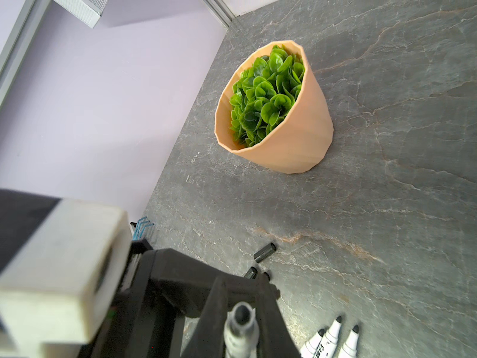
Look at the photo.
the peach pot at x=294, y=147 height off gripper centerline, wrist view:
up by 0.7 cm
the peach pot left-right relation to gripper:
right
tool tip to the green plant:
19.2 cm
